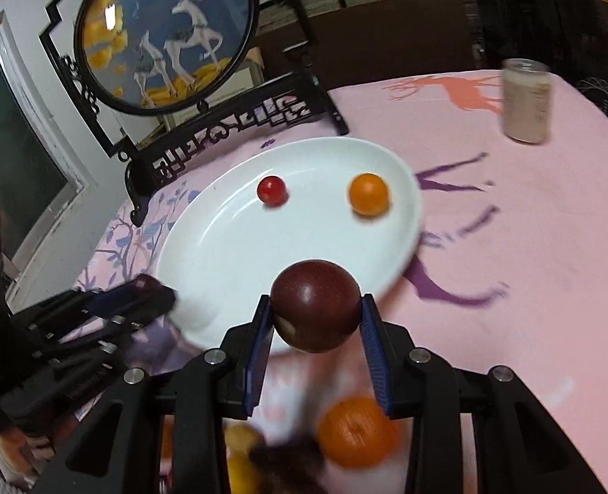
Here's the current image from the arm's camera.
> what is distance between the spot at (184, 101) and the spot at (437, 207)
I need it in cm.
Roughly 38.8cm.
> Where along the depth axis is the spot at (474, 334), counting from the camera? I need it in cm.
Roughly 15.1cm.
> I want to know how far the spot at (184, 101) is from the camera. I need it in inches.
Roughly 14.6in.
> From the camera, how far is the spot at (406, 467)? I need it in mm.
Roughly 116mm.
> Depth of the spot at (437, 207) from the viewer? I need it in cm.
Roughly 22.6cm.
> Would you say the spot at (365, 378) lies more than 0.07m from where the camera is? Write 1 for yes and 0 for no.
1
